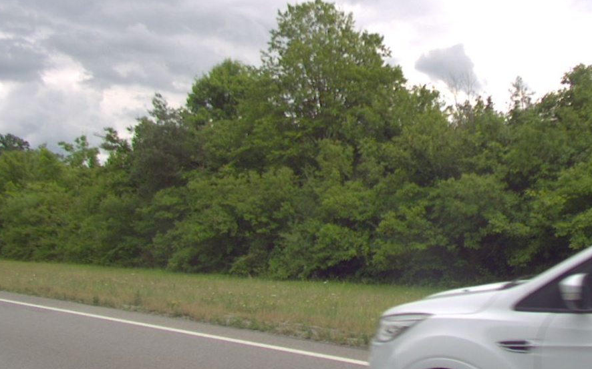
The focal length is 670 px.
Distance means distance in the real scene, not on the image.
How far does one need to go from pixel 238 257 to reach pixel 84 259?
1272 centimetres

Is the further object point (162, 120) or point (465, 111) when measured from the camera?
point (162, 120)

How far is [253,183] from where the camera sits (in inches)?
1080

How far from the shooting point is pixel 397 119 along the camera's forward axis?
1044 inches

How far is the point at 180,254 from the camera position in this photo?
28.1 meters

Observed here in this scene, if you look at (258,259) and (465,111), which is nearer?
(465,111)

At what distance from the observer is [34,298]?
14.2m

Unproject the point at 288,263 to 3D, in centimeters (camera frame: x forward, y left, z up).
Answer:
(2405, 22, -280)

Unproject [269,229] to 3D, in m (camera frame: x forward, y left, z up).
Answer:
(25.54, 0.97, -1.68)

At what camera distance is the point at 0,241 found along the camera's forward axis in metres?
42.8

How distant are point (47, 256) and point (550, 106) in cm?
3171

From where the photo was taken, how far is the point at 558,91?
2118cm

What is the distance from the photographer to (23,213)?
40.4 m

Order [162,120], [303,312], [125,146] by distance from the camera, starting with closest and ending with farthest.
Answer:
[303,312] → [162,120] → [125,146]

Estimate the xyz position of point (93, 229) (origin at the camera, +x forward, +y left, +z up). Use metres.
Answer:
(36.90, 10.81, -2.36)

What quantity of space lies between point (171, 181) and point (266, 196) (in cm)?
933

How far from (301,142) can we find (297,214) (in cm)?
771

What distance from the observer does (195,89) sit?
1492 inches

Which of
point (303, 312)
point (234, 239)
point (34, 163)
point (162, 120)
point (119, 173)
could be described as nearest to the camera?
point (303, 312)

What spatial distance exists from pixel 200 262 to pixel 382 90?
33.4 feet

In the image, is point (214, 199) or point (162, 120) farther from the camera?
point (162, 120)

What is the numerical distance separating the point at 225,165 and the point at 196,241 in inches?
261

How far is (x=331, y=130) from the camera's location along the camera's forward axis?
28824 mm
